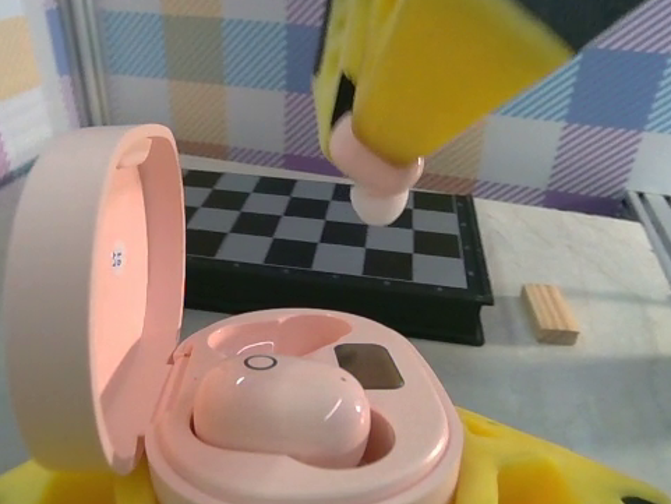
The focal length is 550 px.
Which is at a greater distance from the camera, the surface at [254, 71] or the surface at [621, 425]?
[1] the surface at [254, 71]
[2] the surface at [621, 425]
1
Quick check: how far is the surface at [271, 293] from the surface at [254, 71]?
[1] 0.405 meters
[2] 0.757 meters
1
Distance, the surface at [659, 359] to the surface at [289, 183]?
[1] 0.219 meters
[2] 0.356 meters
2
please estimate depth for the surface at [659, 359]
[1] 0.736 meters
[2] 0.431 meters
2
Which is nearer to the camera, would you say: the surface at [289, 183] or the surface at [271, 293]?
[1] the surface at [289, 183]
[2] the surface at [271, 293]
2
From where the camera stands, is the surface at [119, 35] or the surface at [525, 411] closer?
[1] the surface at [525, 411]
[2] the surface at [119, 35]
1
